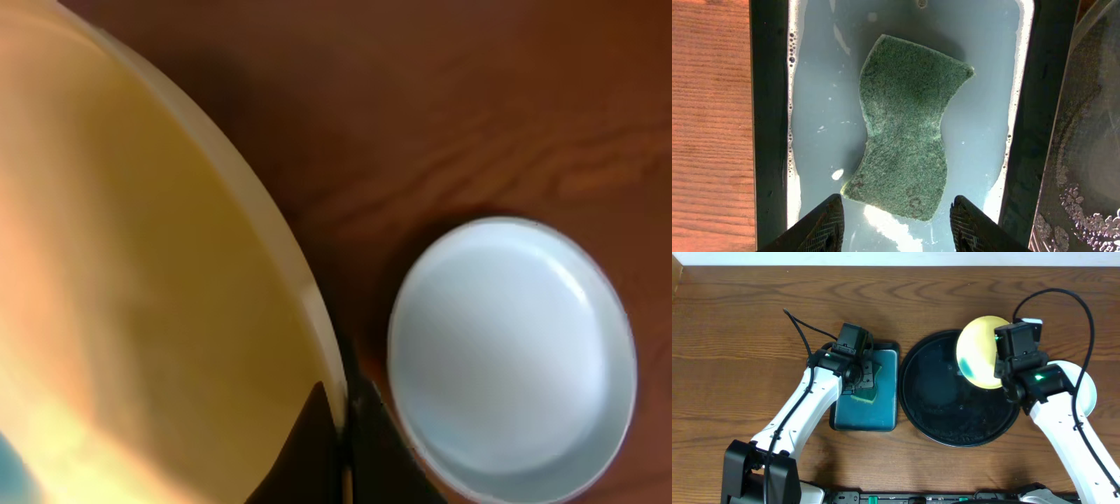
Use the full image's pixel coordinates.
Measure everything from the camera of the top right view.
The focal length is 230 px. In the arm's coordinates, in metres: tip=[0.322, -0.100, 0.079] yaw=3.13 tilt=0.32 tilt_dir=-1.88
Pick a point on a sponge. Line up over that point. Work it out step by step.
Sponge: pixel (906, 126)
Spot straight below the gripper: (888, 162)
Error right in the picture ≈ 0.013 m
Error up in the picture ≈ 0.024 m
Picture right, in the arm's axes = (cos(yaw), sin(yaw)) = (cos(3.13), sin(3.13)) = (-1.000, 0.012)
Picture up, in the arm's axes = (-sin(yaw), cos(yaw)) = (-0.012, -1.000)
Move = error right * picture right + error up * picture up = 0.013 * (-1.000, 0.012) + 0.024 * (-0.012, -1.000) = (-0.013, -0.024) m
New position = tip + move = (0.322, -0.100) + (-0.013, -0.024) = (0.309, -0.124) m
Distance to move = sqrt((-0.013)^2 + (-0.024)^2) = 0.027 m
Lined up before the move (within 0.02 m)? 0.027 >= 0.02, so no
